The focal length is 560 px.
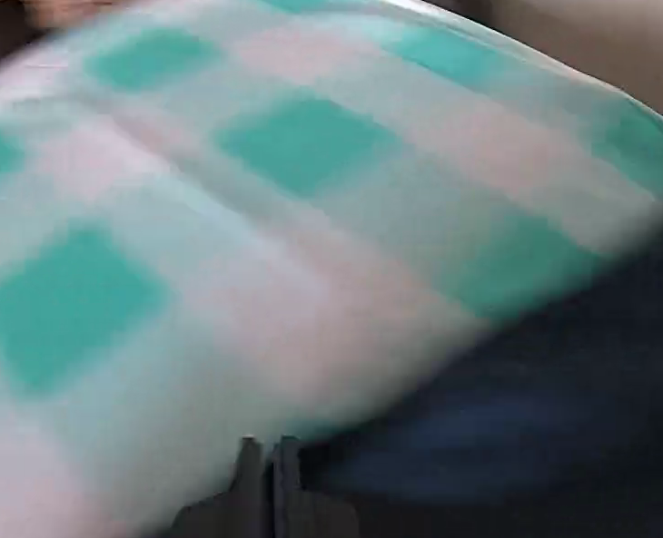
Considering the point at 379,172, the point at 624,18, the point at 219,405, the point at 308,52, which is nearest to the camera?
the point at 219,405

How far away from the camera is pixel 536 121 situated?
0.730 feet

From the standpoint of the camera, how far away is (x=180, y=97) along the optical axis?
0.745ft

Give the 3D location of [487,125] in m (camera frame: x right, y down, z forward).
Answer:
(0.064, -0.059, 0.217)

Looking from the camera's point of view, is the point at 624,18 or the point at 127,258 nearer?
the point at 127,258

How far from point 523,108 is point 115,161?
17.0 cm

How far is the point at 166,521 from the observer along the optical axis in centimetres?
11.5

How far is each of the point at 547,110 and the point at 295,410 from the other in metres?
0.175

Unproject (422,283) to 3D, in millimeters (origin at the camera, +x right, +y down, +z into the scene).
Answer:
(27, 4, 163)

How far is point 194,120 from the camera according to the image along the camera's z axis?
0.216 metres

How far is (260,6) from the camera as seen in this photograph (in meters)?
0.288

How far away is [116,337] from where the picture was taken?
0.147 metres

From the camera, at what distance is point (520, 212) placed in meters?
0.185

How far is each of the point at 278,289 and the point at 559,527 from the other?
0.327 ft

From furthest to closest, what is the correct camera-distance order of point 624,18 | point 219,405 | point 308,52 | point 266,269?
point 624,18
point 308,52
point 266,269
point 219,405

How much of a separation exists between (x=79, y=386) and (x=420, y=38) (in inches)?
8.98

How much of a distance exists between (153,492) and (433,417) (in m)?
0.070

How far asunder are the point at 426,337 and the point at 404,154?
0.261 feet

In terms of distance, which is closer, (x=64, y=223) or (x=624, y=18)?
(x=64, y=223)

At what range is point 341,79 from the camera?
23.8cm

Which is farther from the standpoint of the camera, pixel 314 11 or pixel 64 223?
pixel 314 11

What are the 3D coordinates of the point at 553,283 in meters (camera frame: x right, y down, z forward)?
(0.069, 0.003, 0.165)

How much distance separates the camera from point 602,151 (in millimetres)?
212
